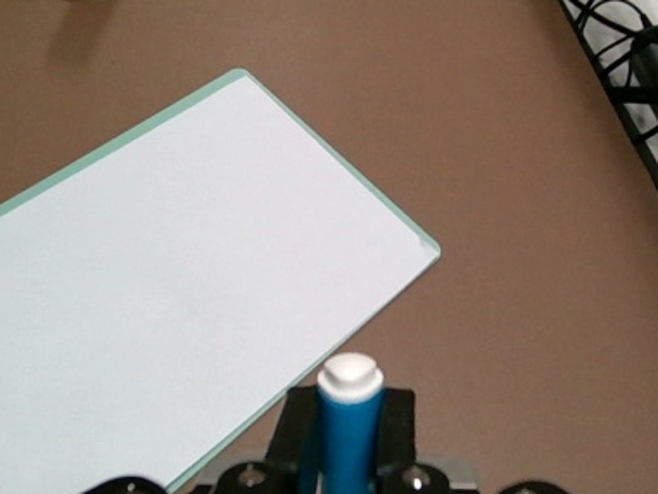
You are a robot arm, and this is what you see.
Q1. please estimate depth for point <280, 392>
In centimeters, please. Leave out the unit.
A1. 40.2

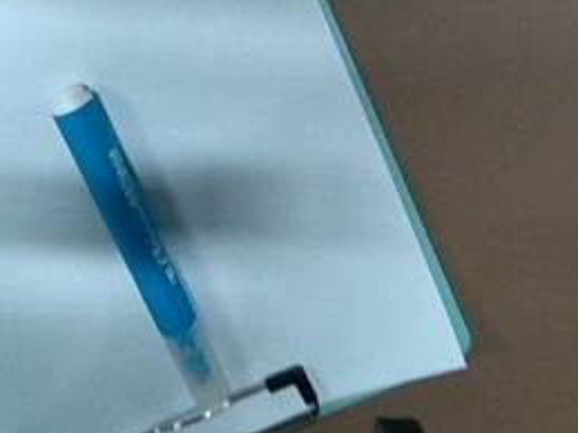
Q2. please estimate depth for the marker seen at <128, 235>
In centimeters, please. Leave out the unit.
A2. 30.2

